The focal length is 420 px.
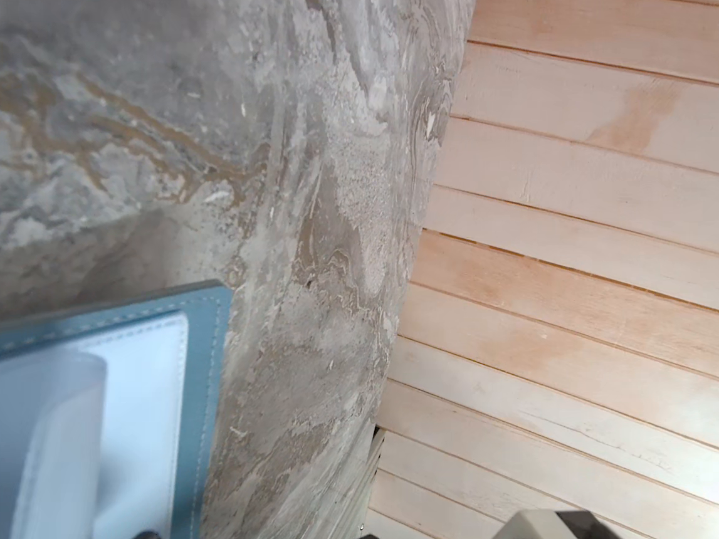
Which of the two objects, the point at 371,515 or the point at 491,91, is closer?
the point at 491,91

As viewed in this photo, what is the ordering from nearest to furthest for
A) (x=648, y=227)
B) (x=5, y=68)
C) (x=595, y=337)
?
(x=5, y=68) < (x=648, y=227) < (x=595, y=337)

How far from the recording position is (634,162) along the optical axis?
0.425 metres

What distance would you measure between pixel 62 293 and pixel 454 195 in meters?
0.447

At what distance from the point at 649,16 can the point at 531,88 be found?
0.354ft

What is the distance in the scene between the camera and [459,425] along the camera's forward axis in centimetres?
56.1

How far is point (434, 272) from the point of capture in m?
0.523

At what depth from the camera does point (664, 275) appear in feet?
1.432

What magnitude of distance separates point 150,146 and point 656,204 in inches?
18.80

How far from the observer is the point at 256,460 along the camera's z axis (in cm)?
19.9

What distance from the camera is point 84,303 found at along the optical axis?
0.307ft

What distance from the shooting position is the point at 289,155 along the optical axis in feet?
0.514

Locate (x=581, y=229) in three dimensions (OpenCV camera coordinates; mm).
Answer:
(241, -38, 455)

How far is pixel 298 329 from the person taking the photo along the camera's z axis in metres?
0.206

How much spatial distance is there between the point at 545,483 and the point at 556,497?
0.077ft

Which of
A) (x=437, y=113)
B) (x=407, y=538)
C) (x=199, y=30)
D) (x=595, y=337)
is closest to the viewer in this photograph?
(x=199, y=30)

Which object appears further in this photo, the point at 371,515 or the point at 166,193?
the point at 371,515

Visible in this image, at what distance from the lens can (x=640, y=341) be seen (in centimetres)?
45.8

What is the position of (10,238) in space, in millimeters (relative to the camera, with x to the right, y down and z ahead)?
(-62, -5, 77)

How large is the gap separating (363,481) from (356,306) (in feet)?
1.118

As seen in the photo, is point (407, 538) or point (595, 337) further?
point (407, 538)

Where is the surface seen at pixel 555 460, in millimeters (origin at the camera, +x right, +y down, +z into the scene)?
(256, 234, 524)

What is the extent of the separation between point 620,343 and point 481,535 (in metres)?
0.336
